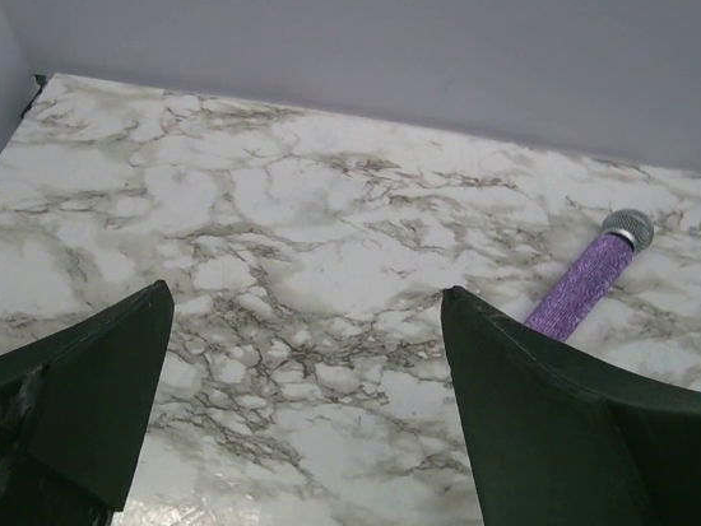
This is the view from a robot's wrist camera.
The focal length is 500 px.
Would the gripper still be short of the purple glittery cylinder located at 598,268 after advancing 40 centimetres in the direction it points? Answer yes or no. no
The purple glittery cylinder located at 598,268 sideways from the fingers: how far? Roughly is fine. 28 centimetres right
